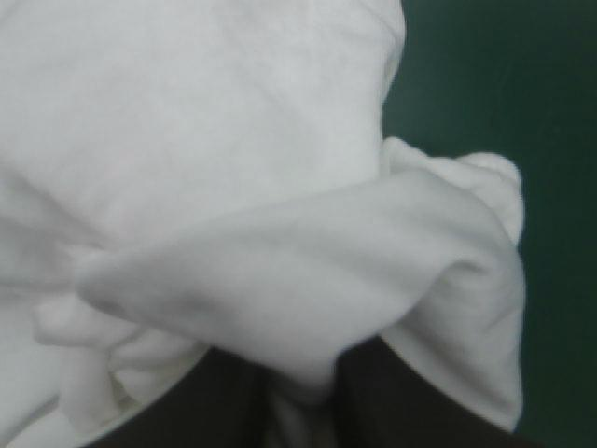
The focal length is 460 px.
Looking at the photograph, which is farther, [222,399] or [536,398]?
[536,398]

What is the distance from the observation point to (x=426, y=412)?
0.217 feet

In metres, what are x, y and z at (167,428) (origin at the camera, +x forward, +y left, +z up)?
(0.063, 0.017, -0.031)

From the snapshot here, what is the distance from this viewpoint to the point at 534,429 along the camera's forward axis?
0.184m

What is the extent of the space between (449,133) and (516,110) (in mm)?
25

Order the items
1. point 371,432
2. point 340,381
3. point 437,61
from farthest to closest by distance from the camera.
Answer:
1. point 437,61
2. point 340,381
3. point 371,432

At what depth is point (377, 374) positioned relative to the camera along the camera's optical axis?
7.7cm

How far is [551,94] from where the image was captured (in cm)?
16.2

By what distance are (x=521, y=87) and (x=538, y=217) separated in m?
0.047

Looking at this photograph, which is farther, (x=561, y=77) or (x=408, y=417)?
(x=561, y=77)

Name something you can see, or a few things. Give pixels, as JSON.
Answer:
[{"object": "T-shirt", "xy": [233, 187]}]

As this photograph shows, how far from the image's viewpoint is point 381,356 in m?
0.084

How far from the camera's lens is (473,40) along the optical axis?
0.156 meters

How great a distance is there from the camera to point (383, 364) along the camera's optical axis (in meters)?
0.081

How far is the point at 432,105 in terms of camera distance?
15.8 cm

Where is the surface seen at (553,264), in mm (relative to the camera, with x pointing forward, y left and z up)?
(173, -96, -24)

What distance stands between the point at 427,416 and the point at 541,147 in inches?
5.15
